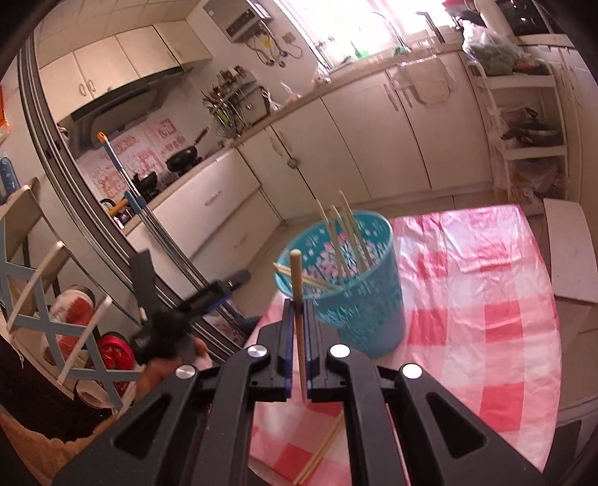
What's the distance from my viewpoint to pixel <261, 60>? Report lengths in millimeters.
roughly 1340 mm
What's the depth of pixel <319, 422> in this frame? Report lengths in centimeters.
roughly 23.3 cm
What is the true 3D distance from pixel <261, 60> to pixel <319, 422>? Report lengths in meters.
roughly 2.078 m
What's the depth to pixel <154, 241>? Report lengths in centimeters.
roughly 103.1 cm
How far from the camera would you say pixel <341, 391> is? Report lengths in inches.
roughly 2.7 in
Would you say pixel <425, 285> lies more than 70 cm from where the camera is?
no
